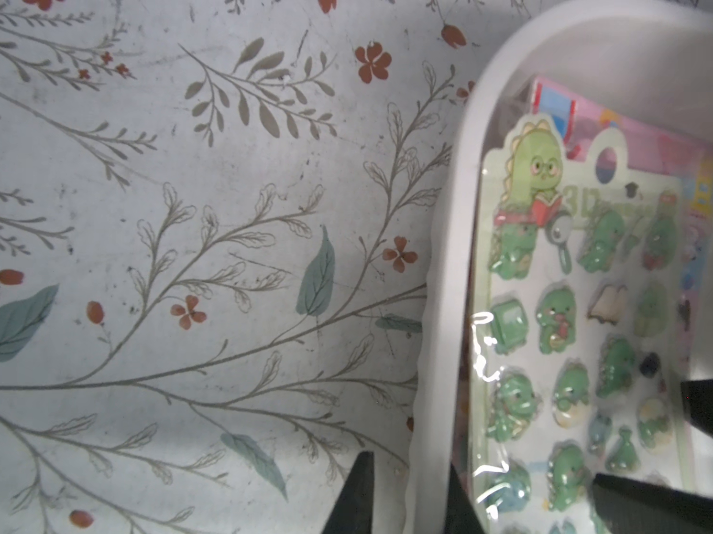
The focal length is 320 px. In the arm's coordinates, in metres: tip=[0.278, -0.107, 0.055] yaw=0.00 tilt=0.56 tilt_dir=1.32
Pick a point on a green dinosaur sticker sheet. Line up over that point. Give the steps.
Green dinosaur sticker sheet: at (576, 411)
Spot straight below the gripper: (399, 467)
Error right in the picture ≈ 0.058 m
Error up in the picture ≈ 0.013 m
Picture right, in the arm's axes = (cos(yaw), sin(yaw)) = (cos(0.00), sin(0.00)) = (1.000, 0.000)
Picture up, in the arm's axes = (-sin(yaw), cos(yaw)) = (0.000, 1.000)
Move = error right × picture right + error up × picture up = 0.058 × (1.000, 0.000) + 0.013 × (0.000, 1.000) = (0.058, 0.013) m
Goal = tip + move = (0.278, -0.107) + (0.058, 0.013) = (0.336, -0.094) m
Distance to move = √(0.058² + 0.013²) = 0.059 m
Lined up before the move (within 0.02 m)? 0.059 ≥ 0.02, so no
